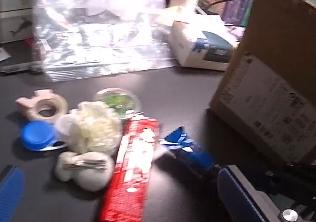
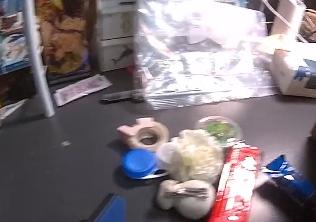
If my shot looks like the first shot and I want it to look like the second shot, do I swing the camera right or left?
Left.
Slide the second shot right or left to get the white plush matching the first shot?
Left.
